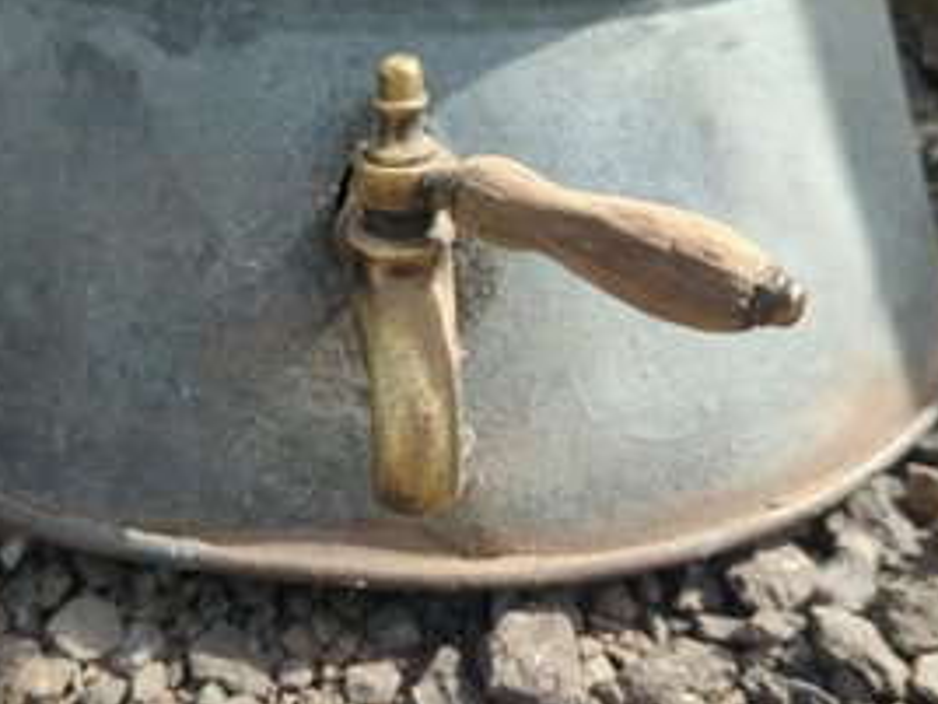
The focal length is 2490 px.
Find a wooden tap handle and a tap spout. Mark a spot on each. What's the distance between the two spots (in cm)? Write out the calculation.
Wooden tap handle: pixel (628, 250), depth ≈ 61.7 cm
Tap spout: pixel (404, 299), depth ≈ 66.9 cm
Offset in the image plane ≈ 5.7 cm
Depth offset = 66.9 - 61.7 = 5.2 cm
Total distance = √(offset in the image plane² + depth offset²) = √(5.7² + 5.2²) = 7.7 cm
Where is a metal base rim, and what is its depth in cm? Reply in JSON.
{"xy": [379, 562], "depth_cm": 72.3}
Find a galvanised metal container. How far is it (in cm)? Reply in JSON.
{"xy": [397, 253], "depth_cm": 66.3}
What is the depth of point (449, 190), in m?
0.656
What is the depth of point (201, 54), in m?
0.691
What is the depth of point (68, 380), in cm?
73.8
